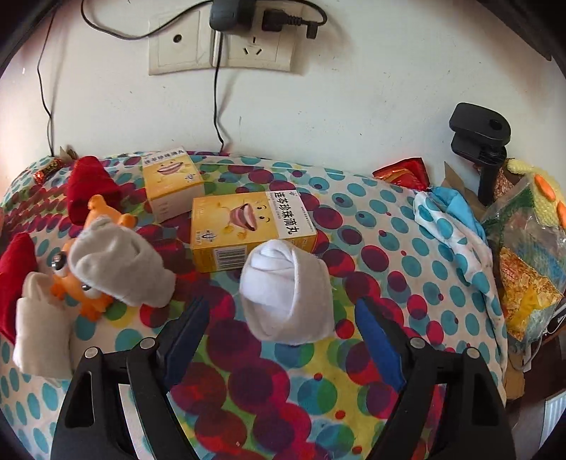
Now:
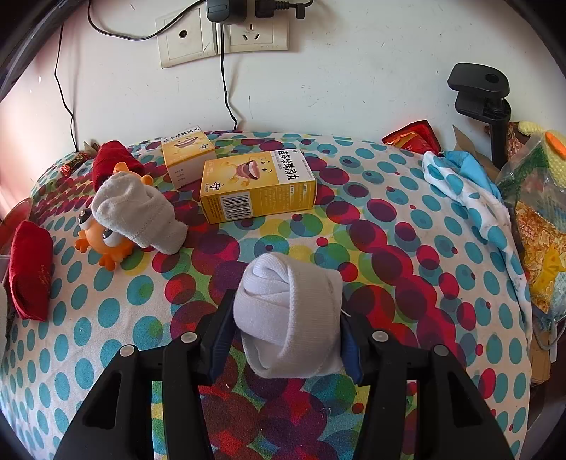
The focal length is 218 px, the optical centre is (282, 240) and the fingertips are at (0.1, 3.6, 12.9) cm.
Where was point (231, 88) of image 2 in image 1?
[221, 106]
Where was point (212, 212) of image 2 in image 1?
[203, 261]
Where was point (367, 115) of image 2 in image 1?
[362, 148]
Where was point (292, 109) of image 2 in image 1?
[285, 136]
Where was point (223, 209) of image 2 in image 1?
[216, 260]
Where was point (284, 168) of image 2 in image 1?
[283, 217]
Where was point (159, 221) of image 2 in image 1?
[148, 280]
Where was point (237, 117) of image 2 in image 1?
[225, 138]
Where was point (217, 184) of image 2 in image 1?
[210, 234]
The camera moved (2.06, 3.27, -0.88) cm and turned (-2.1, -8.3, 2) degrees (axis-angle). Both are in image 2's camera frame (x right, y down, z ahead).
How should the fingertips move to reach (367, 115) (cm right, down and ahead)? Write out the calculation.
Same point in image 1: (362, 148)
Lens distortion: too large to triangulate
Depth by eye: about 23.5 cm
Right of the camera: about 11.2 cm
Down from the camera: about -16.4 cm
From the fingertips = (right, down, depth) - fingertips = (11.2, -16.4, 23.5) - (0.1, 3.6, 12.9) = (11.1, -20.0, 10.6) cm
Between the fingers? no
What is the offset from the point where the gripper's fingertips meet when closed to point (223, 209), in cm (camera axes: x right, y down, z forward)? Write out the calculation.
Same point in image 1: (216, 260)
Lens distortion: small
With the camera's turn undone = (216, 260) rotated by (2.1, 8.3, -2) degrees = (250, 253)
Shift in y = 253 - 209 = 44 px
Pixels from centre = 253 - 240 = 13 px
Depth = (focal length * move down - pixels from centre * move ahead) / shift = (218 * 3.27 - 13 * (-0.88)) / 44 = (712.86 - (-11.44)) / 44 = 724.3 / 44 = 16.5 cm
Right of the camera = (x - centre x) * depth / focal length = (223 - 282) * 16.5 / 218 = -4.5 cm
Down from the camera = (y - centre y) * depth / focal length = (209 - 240) * 16.5 / 218 = -2.3 cm
From the fingertips = (right, down, depth) - fingertips = (-4.5, -2.3, 16.5) - (0.1, 3.6, 12.9) = (-4.6, -5.9, 3.6) cm
Between the fingers? no
